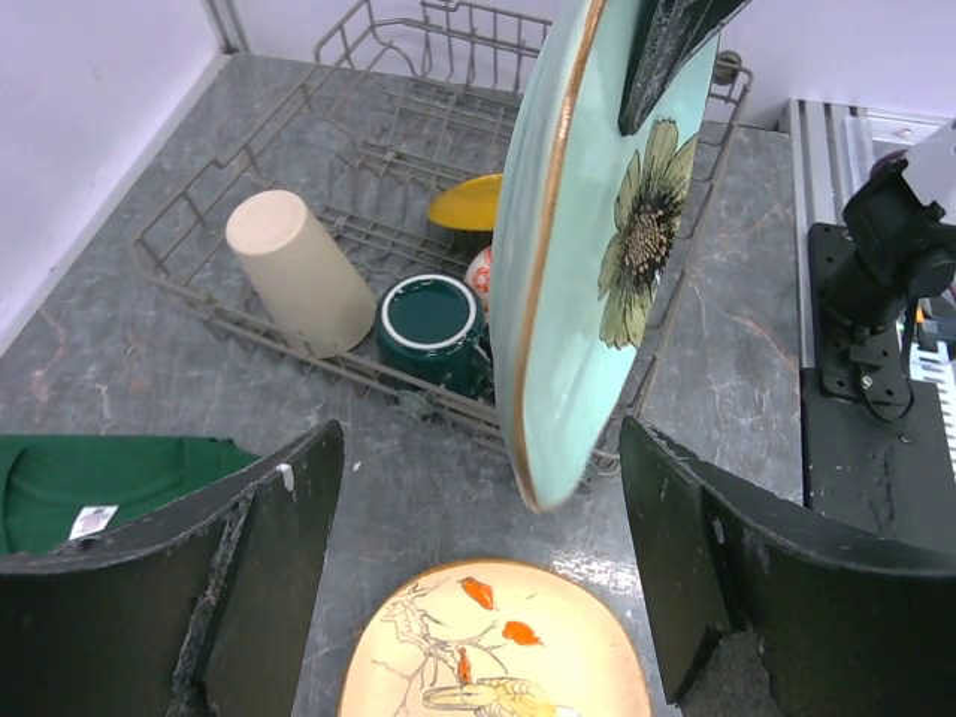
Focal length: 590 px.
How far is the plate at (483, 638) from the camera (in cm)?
39.0
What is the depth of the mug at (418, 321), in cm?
43.7
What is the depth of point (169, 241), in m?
0.591
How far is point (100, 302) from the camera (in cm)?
55.3
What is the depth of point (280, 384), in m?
0.509
